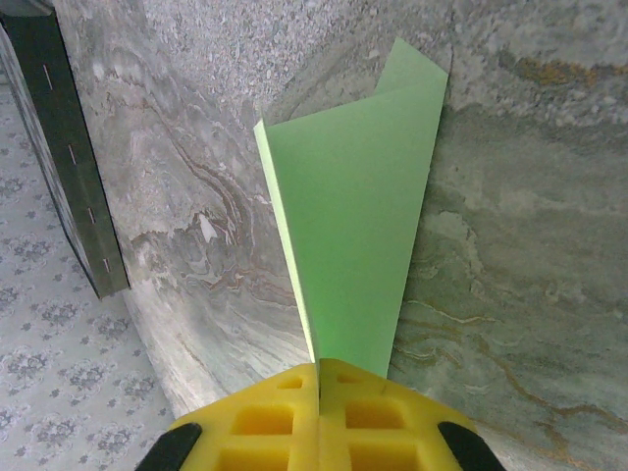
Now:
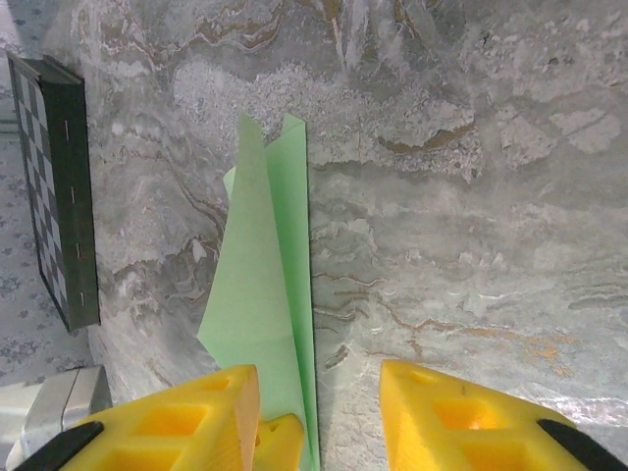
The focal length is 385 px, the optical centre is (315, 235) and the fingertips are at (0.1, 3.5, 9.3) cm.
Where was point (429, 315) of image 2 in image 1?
[592, 399]
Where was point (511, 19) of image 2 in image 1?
out of view
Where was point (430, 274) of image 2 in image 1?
[606, 332]
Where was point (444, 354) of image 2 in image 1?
[621, 467]
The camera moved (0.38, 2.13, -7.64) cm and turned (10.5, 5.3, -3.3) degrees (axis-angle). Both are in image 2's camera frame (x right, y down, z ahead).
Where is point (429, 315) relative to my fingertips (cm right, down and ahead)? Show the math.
Match in image 1: (592, 399)
Lens distortion: small
Corrected for the turn = (592, 399) rotated by (-10.5, -5.3, 3.3) degrees = (554, 493)
Disparity in y = 493 - 315 = 178 px
Pixels from centre = 493 - 235 = 258 px
Depth = (focal length × move down - pixels from centre × move ahead) / disparity = (385 × 2.13 - 258 × (-7.64)) / 178 = (820.05 - (-1971.12)) / 178 = 2791.17 / 178 = 15.7 cm
Right of the camera = (x - centre x) × depth / focal length = (429 - 315) × 15.7 / 385 = 4.6 cm
Down from the camera = (y - centre y) × depth / focal length = (315 - 235) × 15.7 / 385 = 3.3 cm
Offset = (right, down, depth) - fingertips = (4.6, 3.3, 15.7) - (0.1, 3.5, 9.3) = (4.5, -0.2, 6.4) cm
Would closing now pinch that exact spot? no
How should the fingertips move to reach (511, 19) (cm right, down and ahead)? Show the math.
Match in image 1: out of view, so can't triangulate
Depth ≈ 11.6 cm
Right of the camera = (x - centre x) × depth / focal length = (511 - 315) × 11.6 / 385 = 5.9 cm
Down from the camera = (y - centre y) × depth / focal length = (19 - 235) × 11.6 / 385 = -6.5 cm
Offset = (right, down, depth) - fingertips = (5.9, -6.5, 11.6) - (0.1, 3.5, 9.3) = (5.8, -10.0, 2.3) cm
Would closing now pinch that exact spot? no
